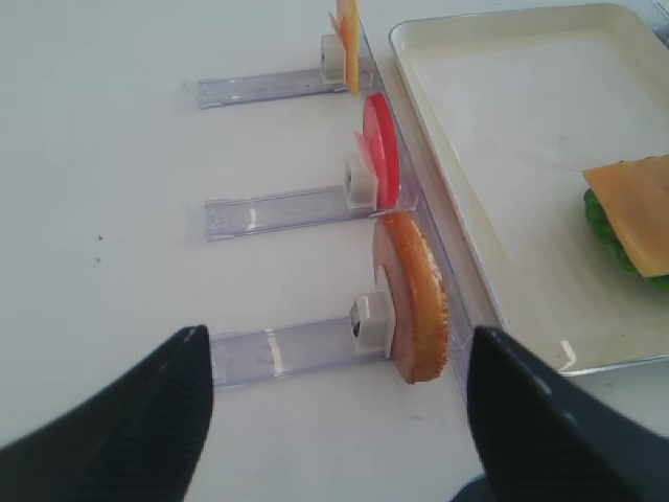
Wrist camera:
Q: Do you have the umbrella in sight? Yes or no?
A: no
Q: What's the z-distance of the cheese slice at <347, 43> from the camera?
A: around 445 mm
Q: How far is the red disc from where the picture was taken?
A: around 361 mm
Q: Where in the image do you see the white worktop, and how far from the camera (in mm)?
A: <106, 157>, 460 mm
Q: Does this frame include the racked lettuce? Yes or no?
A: no
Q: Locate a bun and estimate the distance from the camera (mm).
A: <413, 298>, 258 mm
